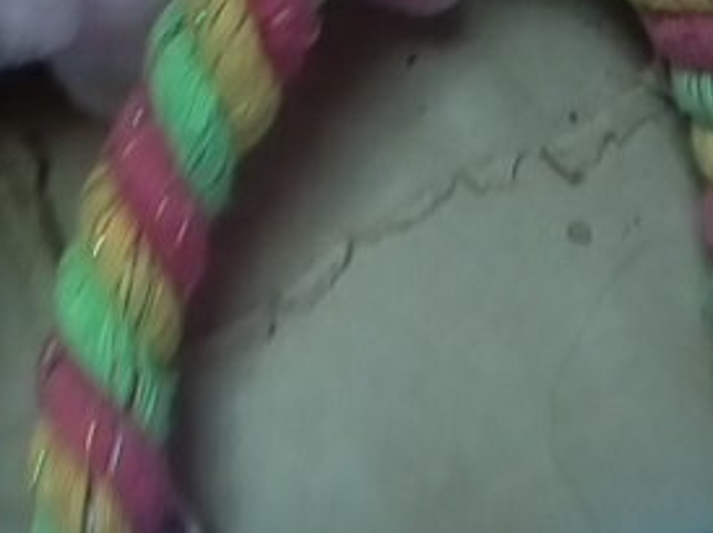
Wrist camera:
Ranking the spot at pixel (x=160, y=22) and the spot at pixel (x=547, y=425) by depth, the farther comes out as the spot at pixel (x=547, y=425).
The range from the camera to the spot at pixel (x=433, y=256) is 14.3 cm.
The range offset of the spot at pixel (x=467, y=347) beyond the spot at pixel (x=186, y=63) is 3.0 cm.
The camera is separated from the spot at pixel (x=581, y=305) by 14.2 cm.
